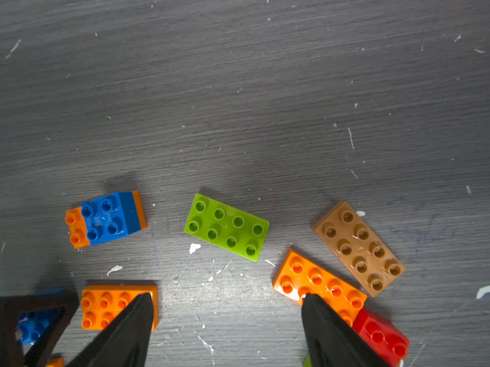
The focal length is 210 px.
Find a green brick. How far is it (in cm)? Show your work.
Location: (226, 227)
Endpoints: (189, 212), (263, 242)
Apparent size = √((263 − 189)² + (242 − 212)²) = 80 px
True size ≈ 6.2 cm
Distance from the camera = focal length × true size / apparent size = 210 × 6.2 / 80 = 16.3 cm
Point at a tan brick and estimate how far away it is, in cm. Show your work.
Location: (359, 247)
Endpoints: (342, 262), (375, 233)
Apparent size = √((375 − 342)² + (262 − 233)²) = 44 px
True size ≈ 3.2 cm
Distance from the camera = focal length × true size / apparent size = 210 × 3.2 / 44 = 15.3 cm
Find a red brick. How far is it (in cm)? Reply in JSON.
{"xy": [381, 335], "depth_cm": 14.2}
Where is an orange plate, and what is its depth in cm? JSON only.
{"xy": [318, 283], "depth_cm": 15.5}
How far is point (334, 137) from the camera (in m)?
0.16
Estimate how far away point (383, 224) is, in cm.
16.0
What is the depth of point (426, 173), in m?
0.16
